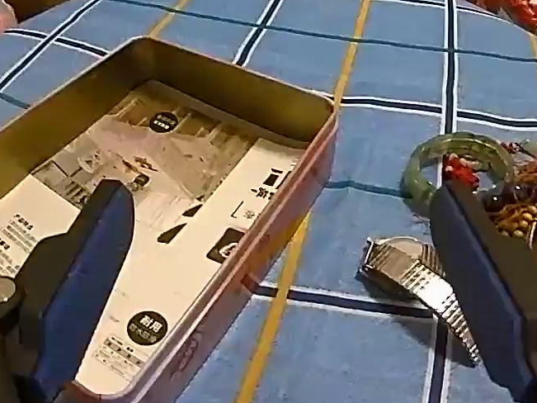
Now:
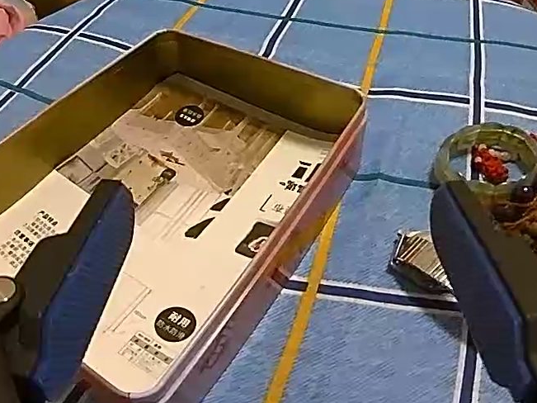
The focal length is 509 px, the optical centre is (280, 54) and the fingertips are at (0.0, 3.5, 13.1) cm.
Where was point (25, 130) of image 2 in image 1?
[2, 134]
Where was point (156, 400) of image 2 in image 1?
[127, 401]
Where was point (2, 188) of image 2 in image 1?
out of view
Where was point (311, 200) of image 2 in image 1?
[281, 206]
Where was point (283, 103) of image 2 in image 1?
[256, 111]
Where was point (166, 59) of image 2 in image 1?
[141, 65]
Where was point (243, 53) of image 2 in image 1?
[217, 60]
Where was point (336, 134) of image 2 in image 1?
[307, 141]
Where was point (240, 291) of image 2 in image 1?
[209, 295]
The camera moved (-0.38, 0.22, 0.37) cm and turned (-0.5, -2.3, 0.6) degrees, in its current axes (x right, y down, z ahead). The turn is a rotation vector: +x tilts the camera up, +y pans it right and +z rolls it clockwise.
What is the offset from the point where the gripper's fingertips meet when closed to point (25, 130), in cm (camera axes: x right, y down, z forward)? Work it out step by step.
Match in image 1: (2, 134)
Lens distortion: too large to triangulate
Depth ≈ 24.4 cm
Right of the camera ≈ -13.6 cm
Down from the camera ≈ 4.0 cm
From the fingertips = (right, down, depth) - fingertips = (-13.6, 4.0, 24.4) - (0.0, 3.5, 13.1) = (-13.6, 0.5, 11.3) cm
If I closed now, would that point be between the fingertips? no
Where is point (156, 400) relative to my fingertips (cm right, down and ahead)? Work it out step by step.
Match in image 1: (127, 401)
Lens distortion: too large to triangulate
Depth ≈ 13.8 cm
Right of the camera ≈ -4.2 cm
Down from the camera ≈ 11.5 cm
From the fingertips = (right, down, depth) - fingertips = (-4.2, 11.5, 13.8) - (0.0, 3.5, 13.1) = (-4.2, 8.0, 0.7) cm
If I closed now, would that point be between the fingertips? no
